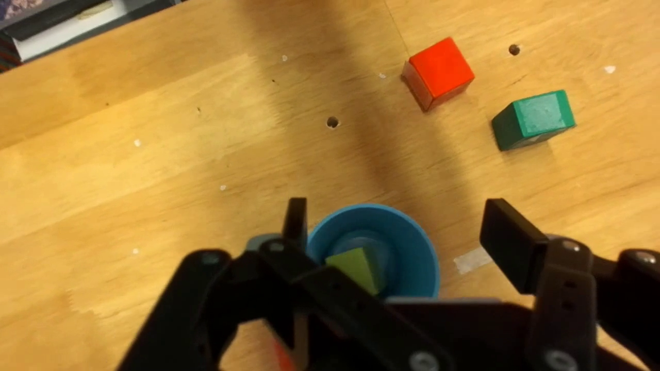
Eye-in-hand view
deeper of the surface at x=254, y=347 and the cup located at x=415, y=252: The surface at x=254, y=347
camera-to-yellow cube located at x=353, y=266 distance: 24.3 centimetres
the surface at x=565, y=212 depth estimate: 29.1 centimetres
